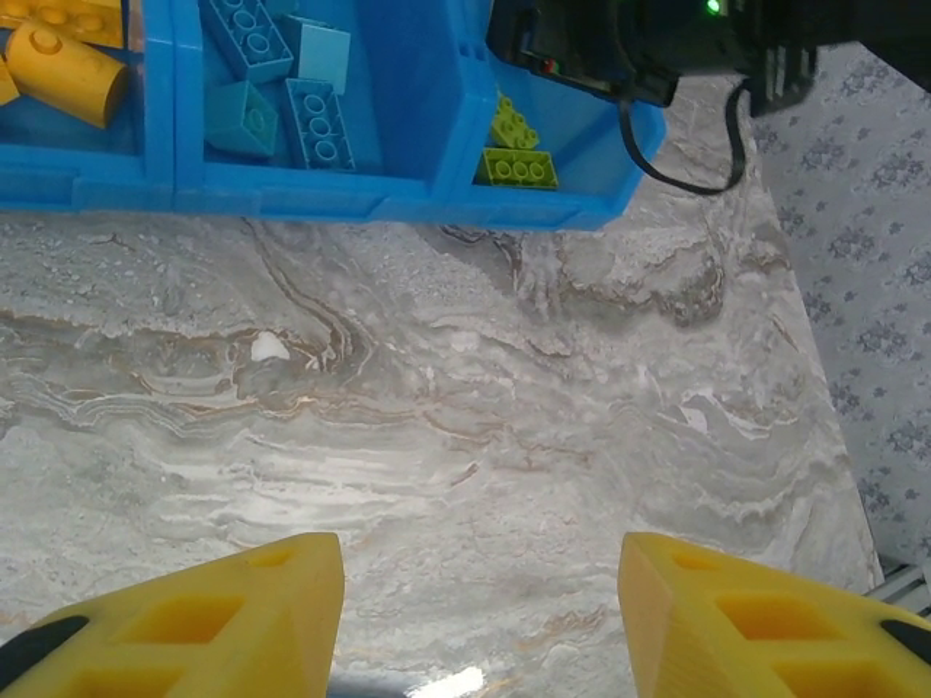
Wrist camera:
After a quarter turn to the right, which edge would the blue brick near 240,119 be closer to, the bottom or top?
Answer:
top
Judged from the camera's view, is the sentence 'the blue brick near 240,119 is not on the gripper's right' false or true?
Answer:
true
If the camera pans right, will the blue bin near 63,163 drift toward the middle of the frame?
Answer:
no
